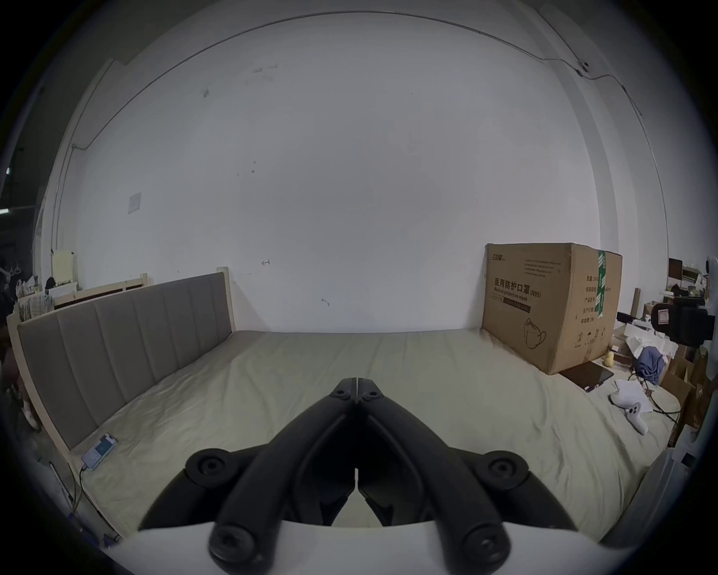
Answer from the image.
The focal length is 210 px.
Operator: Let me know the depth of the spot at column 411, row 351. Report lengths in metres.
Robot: about 0.889 m
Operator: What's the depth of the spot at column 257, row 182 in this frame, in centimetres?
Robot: about 102.4 cm
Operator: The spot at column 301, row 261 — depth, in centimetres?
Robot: about 110.1 cm
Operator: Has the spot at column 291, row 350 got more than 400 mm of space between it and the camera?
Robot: yes
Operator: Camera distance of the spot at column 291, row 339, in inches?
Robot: about 40.5 in
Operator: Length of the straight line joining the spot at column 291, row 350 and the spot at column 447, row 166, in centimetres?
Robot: about 126.1 cm
